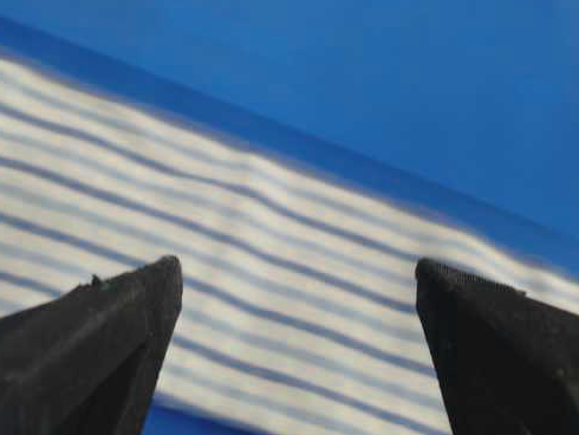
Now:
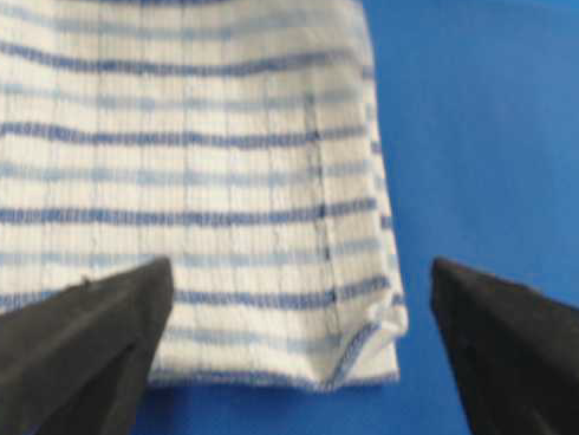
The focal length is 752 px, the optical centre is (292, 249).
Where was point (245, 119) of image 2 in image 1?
hidden
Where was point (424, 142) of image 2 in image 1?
out of view
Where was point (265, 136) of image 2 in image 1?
hidden
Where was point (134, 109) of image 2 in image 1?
hidden
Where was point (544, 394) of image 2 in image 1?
on the gripper
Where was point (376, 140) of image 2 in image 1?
out of view
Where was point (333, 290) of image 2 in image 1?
out of view
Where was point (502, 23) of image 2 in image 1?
out of view
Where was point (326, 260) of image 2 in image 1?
out of view
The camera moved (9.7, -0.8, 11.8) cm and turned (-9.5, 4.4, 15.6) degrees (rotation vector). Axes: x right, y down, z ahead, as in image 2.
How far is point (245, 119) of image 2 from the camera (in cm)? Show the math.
In image 1: hidden, so can't triangulate
Depth by eye ~ 24.6 cm
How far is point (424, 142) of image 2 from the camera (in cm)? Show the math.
In image 1: out of view, so can't triangulate
Depth by eye ~ 26.7 cm
